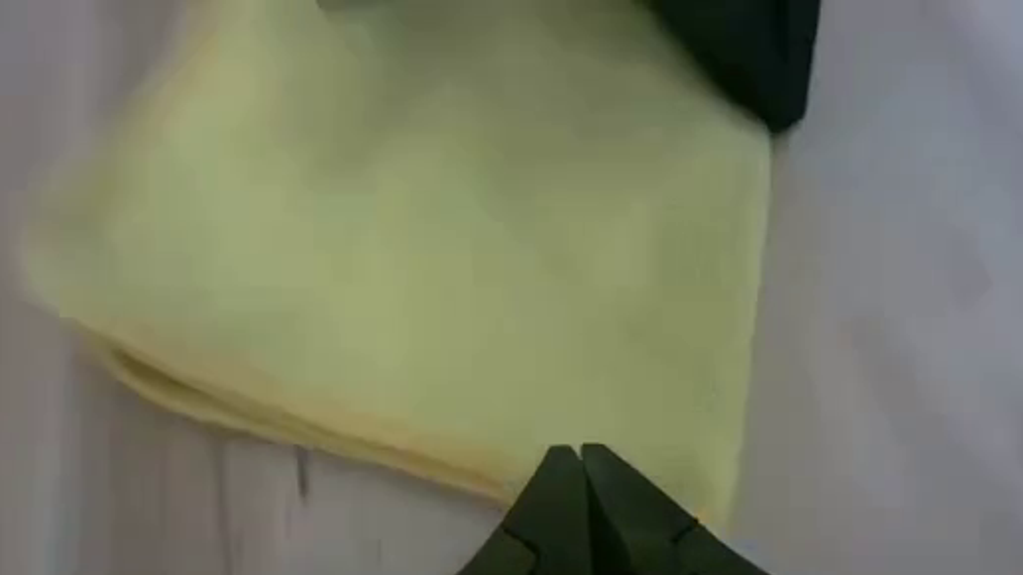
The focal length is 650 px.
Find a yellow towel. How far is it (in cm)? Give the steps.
Location: (395, 248)
Endpoints: (52, 193), (757, 272)
Apparent span = sqrt((757 - 52)**2 + (272 - 193)**2) = 709 px
Physical span ~ 17.9 cm
Depth = focal length * physical span / apparent span = 650 * 17.9 / 709 = 16.4 cm
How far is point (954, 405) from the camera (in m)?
0.147
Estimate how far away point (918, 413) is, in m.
0.146
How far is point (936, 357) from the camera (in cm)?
15.2
